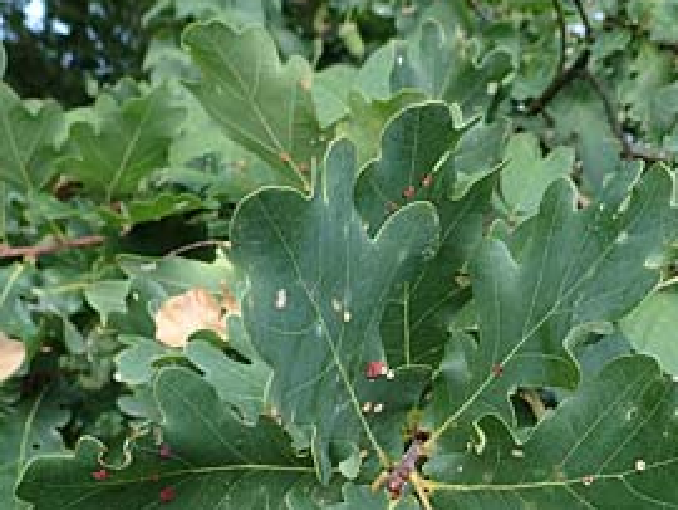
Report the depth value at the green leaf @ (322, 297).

40.4 cm

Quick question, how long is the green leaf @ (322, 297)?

7.4 cm

